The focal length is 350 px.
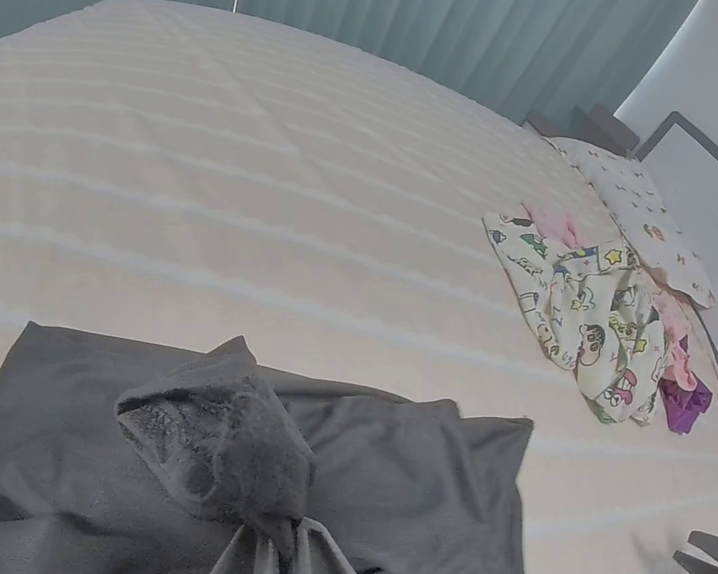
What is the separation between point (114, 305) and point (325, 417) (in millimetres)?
164

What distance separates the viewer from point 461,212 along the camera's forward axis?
0.501 m

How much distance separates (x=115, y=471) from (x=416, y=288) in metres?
0.294

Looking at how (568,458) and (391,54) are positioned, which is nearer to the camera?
(568,458)

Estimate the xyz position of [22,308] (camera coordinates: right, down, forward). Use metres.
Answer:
(-0.224, 0.005, 0.167)

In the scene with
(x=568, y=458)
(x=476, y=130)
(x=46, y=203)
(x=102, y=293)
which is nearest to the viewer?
(x=102, y=293)

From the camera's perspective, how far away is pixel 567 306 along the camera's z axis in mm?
412

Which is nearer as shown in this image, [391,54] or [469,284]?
[469,284]

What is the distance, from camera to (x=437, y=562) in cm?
17.3

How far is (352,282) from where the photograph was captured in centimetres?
31.2

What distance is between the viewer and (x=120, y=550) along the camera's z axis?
10.6 cm

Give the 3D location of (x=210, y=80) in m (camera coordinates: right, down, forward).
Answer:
(-0.213, -0.332, 0.479)

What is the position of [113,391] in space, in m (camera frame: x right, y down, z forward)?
(-0.134, 0.055, 0.154)

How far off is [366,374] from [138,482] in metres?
0.172

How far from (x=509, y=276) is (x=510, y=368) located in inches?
5.67

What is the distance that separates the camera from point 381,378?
10.28 inches

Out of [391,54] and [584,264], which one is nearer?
[584,264]

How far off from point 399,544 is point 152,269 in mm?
254

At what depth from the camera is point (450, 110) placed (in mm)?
889

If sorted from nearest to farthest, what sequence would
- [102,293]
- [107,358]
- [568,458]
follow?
[107,358], [102,293], [568,458]

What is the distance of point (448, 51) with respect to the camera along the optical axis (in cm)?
133.0

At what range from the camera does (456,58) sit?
53.33 inches

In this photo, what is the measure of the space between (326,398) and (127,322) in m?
0.144
